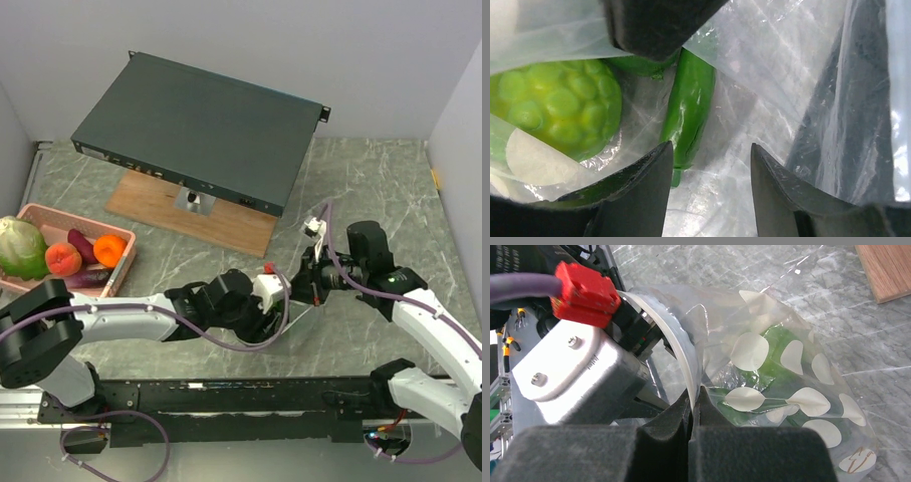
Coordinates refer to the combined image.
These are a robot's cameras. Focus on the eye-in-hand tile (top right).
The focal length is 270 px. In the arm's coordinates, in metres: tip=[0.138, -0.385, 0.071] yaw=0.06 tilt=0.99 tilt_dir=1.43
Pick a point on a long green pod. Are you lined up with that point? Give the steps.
Long green pod: at (690, 106)
Spot straight below the gripper: (698, 146)
Offset right in the image ≈ -0.007 m
Offset up in the image ≈ 0.025 m
Image right, in the arm's axes = (cos(yaw), sin(yaw)) = (cos(0.06), sin(0.06)) = (0.998, 0.060)
Image up, in the arm's axes = (-sin(yaw), cos(yaw)) = (-0.060, 0.998)
Move = offset right × image right + offset up × image up = -0.007 × (0.998, 0.060) + 0.025 × (-0.060, 0.998) = (-0.008, 0.025) m
Target = tip + move = (0.138, -0.385) + (-0.008, 0.025) = (0.130, -0.360) m
Distance to move = √((-0.008)² + 0.025²) = 0.026 m
Lined up (within 0.02 m)? 0.026 ≥ 0.02, so no
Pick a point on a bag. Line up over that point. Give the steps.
Bag: at (784, 47)
Spot straight below the gripper: (698, 146)
Offset right in the image ≈ 0.074 m
Offset up in the image ≈ 0.082 m
Image right, in the arm's axes = (cos(yaw), sin(yaw)) = (cos(0.06), sin(0.06)) = (0.998, 0.060)
Image up, in the arm's axes = (-sin(yaw), cos(yaw)) = (-0.060, 0.998)
Move = offset right × image right + offset up × image up = 0.074 × (0.998, 0.060) + 0.082 × (-0.060, 0.998) = (0.069, 0.086) m
Target = tip + move = (0.138, -0.385) + (0.069, 0.086) = (0.207, -0.299) m
Distance to move = √(0.069² + 0.086²) = 0.110 m
Lined up before the move (within 0.02 m)? 0.110 ≥ 0.02, so no
